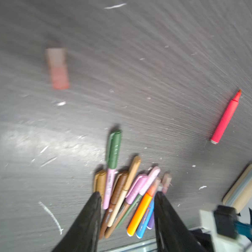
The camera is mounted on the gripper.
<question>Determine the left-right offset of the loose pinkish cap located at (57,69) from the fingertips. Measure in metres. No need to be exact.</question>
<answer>left by 0.07 m</answer>
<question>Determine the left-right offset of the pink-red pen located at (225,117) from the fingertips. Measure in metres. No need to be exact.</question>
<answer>right by 0.22 m</answer>
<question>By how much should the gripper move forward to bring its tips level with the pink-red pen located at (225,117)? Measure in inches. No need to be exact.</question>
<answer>9 in</answer>
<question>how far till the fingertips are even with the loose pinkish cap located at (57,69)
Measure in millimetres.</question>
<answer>86 mm</answer>
